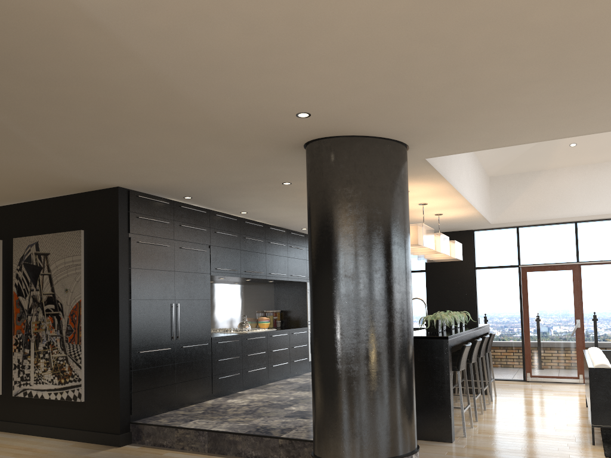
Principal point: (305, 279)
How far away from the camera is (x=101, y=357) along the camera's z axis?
563cm

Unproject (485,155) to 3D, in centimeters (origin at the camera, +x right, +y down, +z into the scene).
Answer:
(268, -184, 786)

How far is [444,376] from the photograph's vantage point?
5.34 meters

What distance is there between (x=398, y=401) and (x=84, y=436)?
140 inches

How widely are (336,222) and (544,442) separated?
3165 millimetres

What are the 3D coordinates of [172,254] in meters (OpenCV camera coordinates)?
(-1.59, -0.29, 6.29)

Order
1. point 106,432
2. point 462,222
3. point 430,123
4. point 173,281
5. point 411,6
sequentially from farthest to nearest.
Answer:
point 462,222
point 173,281
point 106,432
point 430,123
point 411,6

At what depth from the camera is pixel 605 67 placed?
9.91 feet

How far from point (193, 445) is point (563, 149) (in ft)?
22.5

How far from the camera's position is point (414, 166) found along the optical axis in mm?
5086

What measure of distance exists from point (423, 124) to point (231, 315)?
212 inches

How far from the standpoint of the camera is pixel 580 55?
9.42 ft

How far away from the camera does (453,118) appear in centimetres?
381

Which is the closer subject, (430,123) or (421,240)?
(430,123)

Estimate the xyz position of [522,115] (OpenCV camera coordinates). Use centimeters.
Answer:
(156, -118, 378)

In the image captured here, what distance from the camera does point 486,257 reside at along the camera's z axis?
9612 mm

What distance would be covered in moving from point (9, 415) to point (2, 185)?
9.00 ft

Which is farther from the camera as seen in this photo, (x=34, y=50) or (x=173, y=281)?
(x=173, y=281)

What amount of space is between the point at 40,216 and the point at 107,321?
64.1 inches

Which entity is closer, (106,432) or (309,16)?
(309,16)

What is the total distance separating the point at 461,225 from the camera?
9.04 metres

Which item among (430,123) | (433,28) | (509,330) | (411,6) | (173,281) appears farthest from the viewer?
(509,330)

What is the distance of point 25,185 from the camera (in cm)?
546
